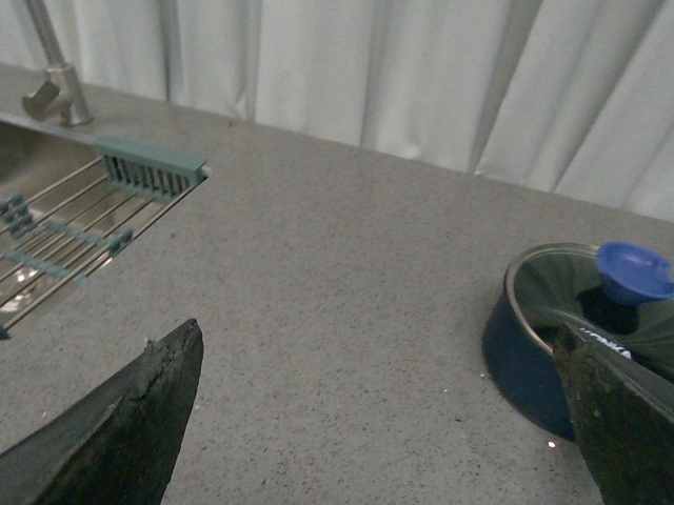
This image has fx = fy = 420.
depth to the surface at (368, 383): 37 centimeters
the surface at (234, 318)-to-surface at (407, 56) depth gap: 20 centimeters
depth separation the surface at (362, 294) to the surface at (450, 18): 11 centimeters
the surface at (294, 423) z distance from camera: 34 centimeters
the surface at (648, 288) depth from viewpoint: 31 centimeters
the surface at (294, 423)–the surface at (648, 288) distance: 29 centimeters
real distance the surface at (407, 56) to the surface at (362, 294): 38 centimeters
